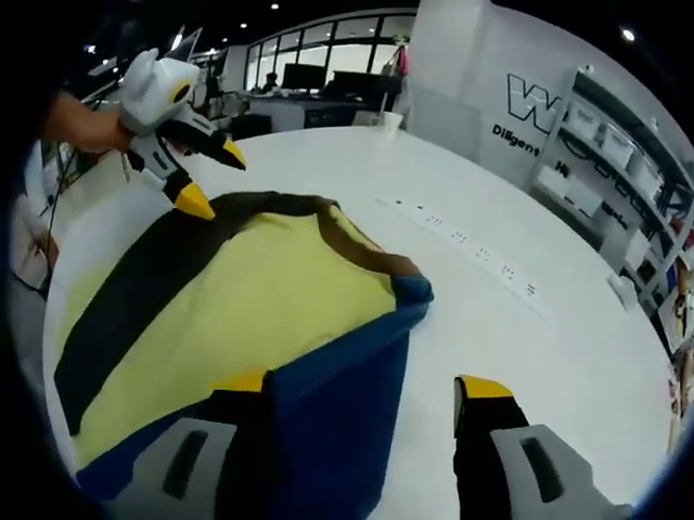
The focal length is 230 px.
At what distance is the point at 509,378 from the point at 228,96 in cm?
495.9

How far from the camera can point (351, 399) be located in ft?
0.39

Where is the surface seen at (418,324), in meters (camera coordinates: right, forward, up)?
(0.049, 0.187, -0.045)

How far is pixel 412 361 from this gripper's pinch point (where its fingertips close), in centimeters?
4.7

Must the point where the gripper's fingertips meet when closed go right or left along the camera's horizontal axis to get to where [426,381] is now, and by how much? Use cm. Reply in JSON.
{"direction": "right", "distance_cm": 3.8}

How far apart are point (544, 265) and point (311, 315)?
0.39 meters

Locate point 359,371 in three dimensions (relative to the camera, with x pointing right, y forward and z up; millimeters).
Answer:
(0, 132, -62)

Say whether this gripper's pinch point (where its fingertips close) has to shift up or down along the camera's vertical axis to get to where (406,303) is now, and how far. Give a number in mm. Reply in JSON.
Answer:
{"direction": "up", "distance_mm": 29}

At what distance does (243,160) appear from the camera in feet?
0.78

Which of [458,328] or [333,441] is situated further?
[458,328]

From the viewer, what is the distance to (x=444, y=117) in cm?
87.1

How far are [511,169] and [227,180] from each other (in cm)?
243.6

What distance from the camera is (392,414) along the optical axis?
4.66 inches

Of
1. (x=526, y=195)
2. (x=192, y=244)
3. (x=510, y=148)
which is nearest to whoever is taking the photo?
(x=192, y=244)

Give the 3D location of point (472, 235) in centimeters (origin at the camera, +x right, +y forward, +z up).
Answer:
(16.7, 31.1, 5.3)

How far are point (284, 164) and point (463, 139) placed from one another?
97.2 centimetres

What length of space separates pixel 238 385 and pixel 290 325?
0.08 meters

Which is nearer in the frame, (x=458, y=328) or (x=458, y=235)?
(x=458, y=328)

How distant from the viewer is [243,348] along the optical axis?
135 millimetres

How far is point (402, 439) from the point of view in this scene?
0.12 meters

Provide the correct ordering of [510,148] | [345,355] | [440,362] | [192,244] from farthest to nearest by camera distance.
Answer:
[510,148] > [192,244] > [440,362] > [345,355]

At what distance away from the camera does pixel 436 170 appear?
1.649 feet

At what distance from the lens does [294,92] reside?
181.6 cm

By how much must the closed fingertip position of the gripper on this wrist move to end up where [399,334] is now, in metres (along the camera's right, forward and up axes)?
(0.018, 0.035, 0.009)

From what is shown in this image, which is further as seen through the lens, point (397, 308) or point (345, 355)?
point (397, 308)

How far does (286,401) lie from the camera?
0.11 m

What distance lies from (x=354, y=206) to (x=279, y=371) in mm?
235
